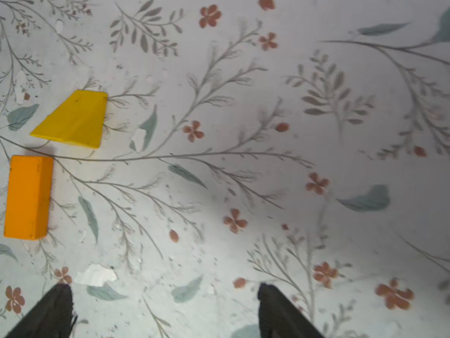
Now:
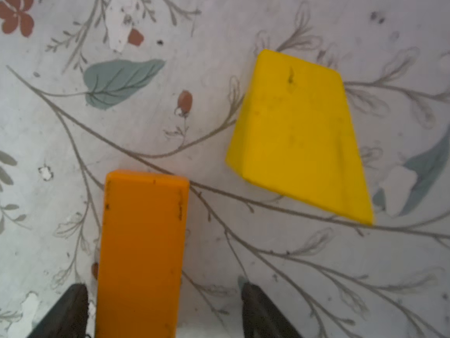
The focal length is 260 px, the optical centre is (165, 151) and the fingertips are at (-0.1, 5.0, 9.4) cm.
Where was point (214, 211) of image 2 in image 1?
[65, 167]
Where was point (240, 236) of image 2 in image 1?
[76, 177]
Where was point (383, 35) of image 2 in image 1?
[123, 73]
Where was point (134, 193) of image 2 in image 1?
[20, 163]
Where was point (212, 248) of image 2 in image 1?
[65, 185]
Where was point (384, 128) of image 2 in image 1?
[129, 113]
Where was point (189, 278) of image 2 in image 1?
[56, 202]
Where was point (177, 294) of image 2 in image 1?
[46, 209]
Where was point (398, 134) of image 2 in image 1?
[135, 114]
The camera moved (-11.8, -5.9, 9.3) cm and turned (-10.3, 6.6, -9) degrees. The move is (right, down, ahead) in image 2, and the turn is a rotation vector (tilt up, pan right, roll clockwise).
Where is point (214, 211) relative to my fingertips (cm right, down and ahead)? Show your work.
In image 1: (65, 167)
Lens distortion: small
With the camera's turn undone = (65, 167) rotated by (10.3, -6.6, 9) degrees = (30, 100)
Disparity in x = 30 - 214 = -184 px
Pixels from centre = 30 - 165 = -135 px
Depth = (focal length · move right - pixels from centre · move ahead) / disparity = (260 · (-11.8) - (-135) · 9.3) / (-184) = (-3068 - (-1255.5)) / (-184) = -1812.5 / (-184) = 9.9 cm
Right of the camera ≈ 1.9 cm
Down from the camera ≈ 2.1 cm
From the fingertips = (right, down, depth) - fingertips = (1.9, 2.1, 9.9) - (-0.1, 5.0, 9.4) = (2.0, -2.9, 0.5) cm
If I closed now, would that point be between the fingertips? no
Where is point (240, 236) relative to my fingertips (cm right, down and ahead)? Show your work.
In image 1: (76, 177)
Lens distortion: small
With the camera's turn undone = (76, 177) rotated by (10.3, -6.6, 9) degrees = (41, 113)
Disparity in x = 41 - 240 = -199 px
Pixels from centre = 41 - 165 = -124 px
Depth = (focal length · move right - pixels from centre · move ahead) / disparity = (260 · (-11.8) - (-124) · 9.3) / (-199) = (-3068 - (-1153.2)) / (-199) = -1914.8 / (-199) = 9.6 cm
Right of the camera ≈ 2.8 cm
Down from the camera ≈ 3.0 cm
From the fingertips = (right, down, depth) - fingertips = (2.8, 3.0, 9.6) - (-0.1, 5.0, 9.4) = (2.9, -2.0, 0.2) cm
If I closed now, would that point be between the fingertips? maybe
